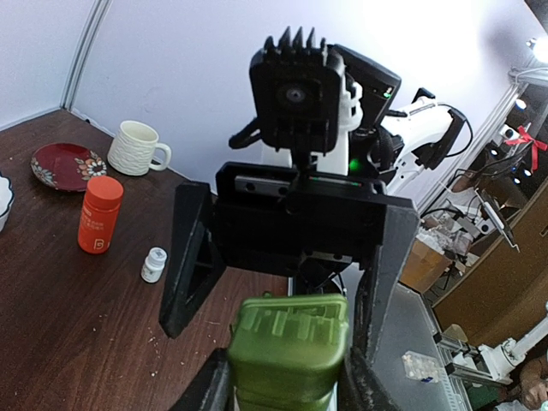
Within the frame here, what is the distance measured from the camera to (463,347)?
727mm

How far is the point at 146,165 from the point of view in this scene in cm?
57.0

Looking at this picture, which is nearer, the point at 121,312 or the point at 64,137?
the point at 121,312

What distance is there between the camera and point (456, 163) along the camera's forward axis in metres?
0.68

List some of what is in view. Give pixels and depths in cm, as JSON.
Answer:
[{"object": "orange bottle", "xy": [99, 215], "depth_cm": 32.7}, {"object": "red plate", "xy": [68, 163], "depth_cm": 44.8}, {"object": "cream mug", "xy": [141, 148], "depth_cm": 52.4}]

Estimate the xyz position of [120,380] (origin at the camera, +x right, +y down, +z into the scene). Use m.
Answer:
(-0.183, 0.189, 0.255)

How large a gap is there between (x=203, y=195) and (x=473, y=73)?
0.76m

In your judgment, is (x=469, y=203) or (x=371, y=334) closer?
(x=371, y=334)

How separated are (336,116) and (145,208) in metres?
0.48

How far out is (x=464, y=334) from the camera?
2178 mm

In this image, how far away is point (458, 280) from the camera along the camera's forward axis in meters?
2.70

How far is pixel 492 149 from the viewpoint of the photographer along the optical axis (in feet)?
2.08

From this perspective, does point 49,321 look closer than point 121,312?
Yes

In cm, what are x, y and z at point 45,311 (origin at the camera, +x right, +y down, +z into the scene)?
(-28.4, 11.7, 25.4)

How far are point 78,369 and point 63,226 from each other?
22.8 centimetres

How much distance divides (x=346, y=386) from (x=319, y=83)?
101 millimetres

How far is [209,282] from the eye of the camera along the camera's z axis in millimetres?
164

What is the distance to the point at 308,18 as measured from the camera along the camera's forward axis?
543 millimetres
